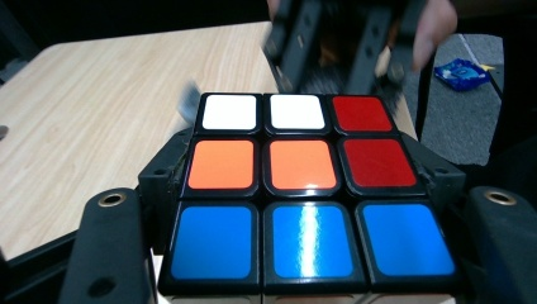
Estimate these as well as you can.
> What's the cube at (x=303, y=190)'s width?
about 1.9 cm
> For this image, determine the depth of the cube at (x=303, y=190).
about 7.2 cm
